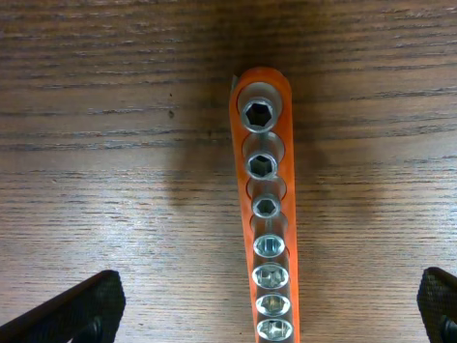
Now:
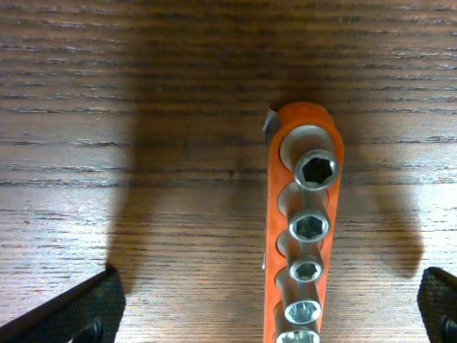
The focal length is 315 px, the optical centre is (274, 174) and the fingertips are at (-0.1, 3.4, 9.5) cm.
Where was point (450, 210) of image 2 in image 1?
[410, 162]
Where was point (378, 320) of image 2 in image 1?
[359, 273]
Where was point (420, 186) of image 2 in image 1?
[377, 140]
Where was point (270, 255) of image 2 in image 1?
[243, 200]
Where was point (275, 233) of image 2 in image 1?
[245, 179]
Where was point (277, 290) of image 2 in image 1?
[252, 232]
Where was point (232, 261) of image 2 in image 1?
[219, 213]
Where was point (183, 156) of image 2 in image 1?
[169, 119]
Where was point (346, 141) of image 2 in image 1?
[301, 99]
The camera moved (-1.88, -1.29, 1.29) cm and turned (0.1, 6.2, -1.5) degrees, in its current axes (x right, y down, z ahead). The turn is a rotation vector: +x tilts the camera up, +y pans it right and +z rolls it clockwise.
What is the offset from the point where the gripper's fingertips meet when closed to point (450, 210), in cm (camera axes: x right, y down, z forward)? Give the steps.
Match in image 1: (410, 162)
Lens distortion: small
Without the rotation = (410, 162) rotated by (-0.1, -6.2, 1.5) degrees = (371, 166)
Disparity in x = 371 - 450 = -79 px
Pixels from centre = 371 - 274 = 97 px
Depth = (focal length * move right - pixels from centre * move ahead) / disparity = (315 * (-1.88) - 97 * 1.29) / (-79) = (-592.2 - 125.13) / (-79) = -717.33 / (-79) = 9.1 cm
Right of the camera = (x - centre x) * depth / focal length = (450 - 274) * 9.1 / 315 = 5.1 cm
Down from the camera = (y - centre y) * depth / focal length = (210 - 174) * 9.1 / 315 = 1.0 cm
From the fingertips = (right, down, depth) - fingertips = (5.1, 1.0, 9.1) - (-0.1, 3.4, 9.5) = (5.2, -2.4, -0.4) cm
If I closed now, would that point be between the fingertips? no
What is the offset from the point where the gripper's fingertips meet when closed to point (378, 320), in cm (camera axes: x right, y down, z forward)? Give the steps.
Match in image 1: (359, 273)
Lens distortion: small
Without the rotation = (359, 273) rotated by (-0.1, -6.2, 1.5) degrees = (321, 273)
Disparity in x = 321 - 378 = -57 px
Pixels from centre = 321 - 274 = 47 px
Depth = (focal length * move right - pixels from centre * move ahead) / disparity = (315 * (-1.88) - 47 * 1.29) / (-57) = (-592.2 - 60.63) / (-57) = -652.83 / (-57) = 11.5 cm
Right of the camera = (x - centre x) * depth / focal length = (378 - 274) * 11.5 / 315 = 3.8 cm
Down from the camera = (y - centre y) * depth / focal length = (320 - 174) * 11.5 / 315 = 5.3 cm
From the fingertips = (right, down, depth) - fingertips = (3.8, 5.3, 11.5) - (-0.1, 3.4, 9.5) = (3.9, 1.9, 2.0) cm
If I closed now, would that point be between the fingertips? no
